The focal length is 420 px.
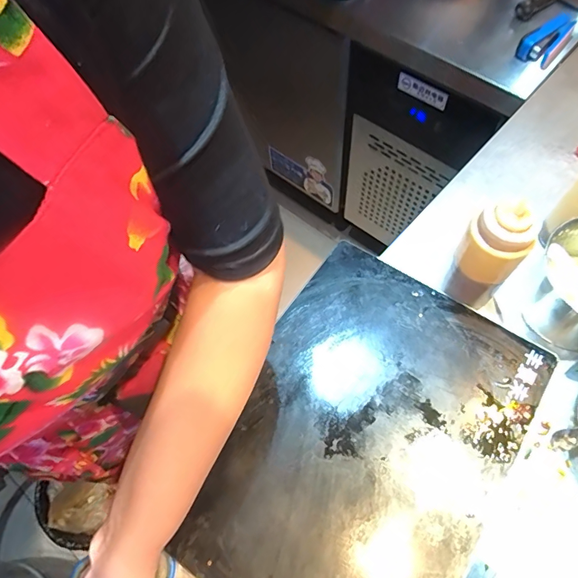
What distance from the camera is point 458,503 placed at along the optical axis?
1.330ft

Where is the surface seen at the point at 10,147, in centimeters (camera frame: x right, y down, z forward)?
(-10.4, -5.3, 16.9)

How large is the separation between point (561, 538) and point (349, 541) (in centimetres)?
20.0

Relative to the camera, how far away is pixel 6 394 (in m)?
0.20

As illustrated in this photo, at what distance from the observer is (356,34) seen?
34.01 inches

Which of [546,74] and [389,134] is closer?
[546,74]

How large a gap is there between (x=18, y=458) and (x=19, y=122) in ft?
1.12

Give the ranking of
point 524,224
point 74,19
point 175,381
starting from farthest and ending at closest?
point 524,224 > point 175,381 > point 74,19

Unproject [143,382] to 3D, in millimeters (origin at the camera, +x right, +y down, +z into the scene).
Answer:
(-140, 91, 417)

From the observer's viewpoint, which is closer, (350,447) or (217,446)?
(217,446)

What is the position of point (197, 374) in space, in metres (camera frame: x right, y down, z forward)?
(-0.064, 0.061, 0.303)

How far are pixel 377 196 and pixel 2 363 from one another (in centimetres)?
107.8

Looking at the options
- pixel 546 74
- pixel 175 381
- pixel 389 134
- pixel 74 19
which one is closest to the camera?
pixel 74 19

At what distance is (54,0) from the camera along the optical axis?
0.524ft

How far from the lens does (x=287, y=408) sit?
1.507 ft

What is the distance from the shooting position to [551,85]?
0.71 m

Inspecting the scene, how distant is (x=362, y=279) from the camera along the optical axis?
532mm

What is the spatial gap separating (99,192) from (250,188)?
0.09m

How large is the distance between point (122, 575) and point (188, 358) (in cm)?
15.2

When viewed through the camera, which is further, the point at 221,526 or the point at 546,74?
the point at 546,74

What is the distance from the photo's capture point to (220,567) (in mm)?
392

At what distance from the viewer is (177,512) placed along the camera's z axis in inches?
12.00

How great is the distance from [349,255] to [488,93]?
443 millimetres
